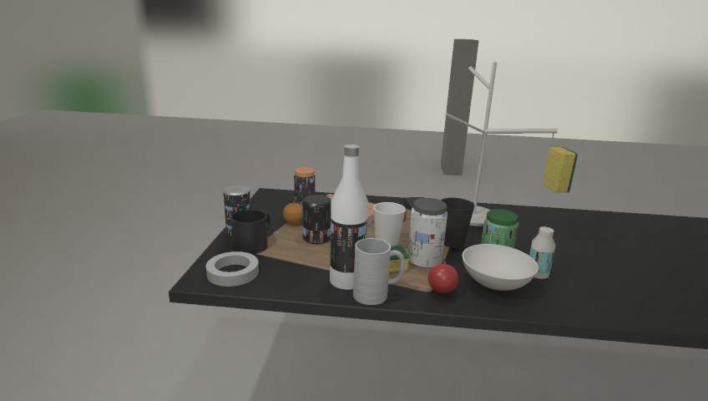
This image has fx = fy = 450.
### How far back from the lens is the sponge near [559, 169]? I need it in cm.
117.1 cm

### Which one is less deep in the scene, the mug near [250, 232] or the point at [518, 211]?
The mug near [250, 232]

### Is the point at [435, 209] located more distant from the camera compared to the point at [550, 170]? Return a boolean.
False

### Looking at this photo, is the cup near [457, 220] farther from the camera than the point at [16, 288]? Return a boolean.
False

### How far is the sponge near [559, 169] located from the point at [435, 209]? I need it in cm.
40.0 cm

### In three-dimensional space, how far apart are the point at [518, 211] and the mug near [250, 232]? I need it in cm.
83.6 cm

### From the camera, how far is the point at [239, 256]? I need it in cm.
103.9 cm

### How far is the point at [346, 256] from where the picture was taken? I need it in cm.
93.4 cm

